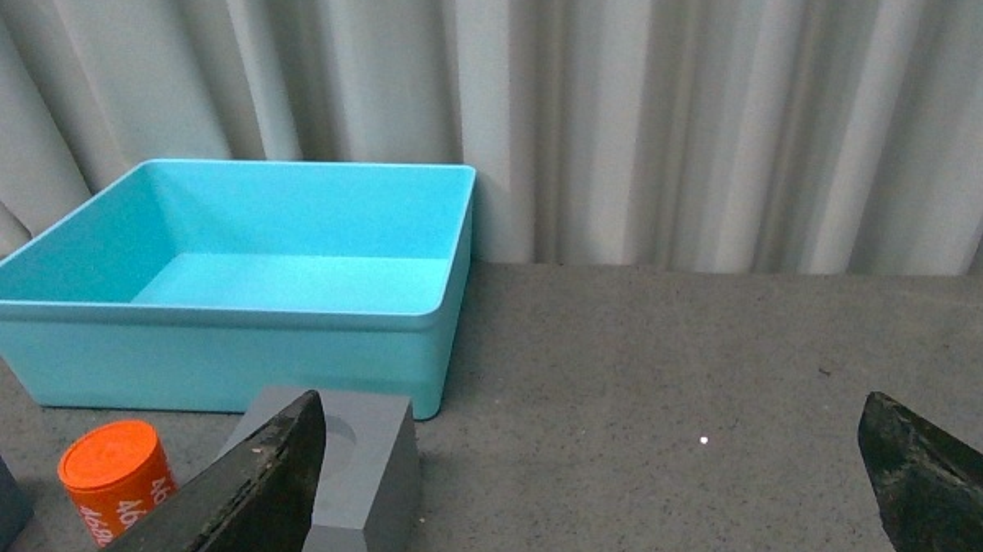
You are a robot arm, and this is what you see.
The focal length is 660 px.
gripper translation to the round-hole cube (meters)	0.089 to the left, 0.187 down, 0.127 forward
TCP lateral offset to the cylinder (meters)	0.210 to the left
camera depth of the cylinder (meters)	0.322
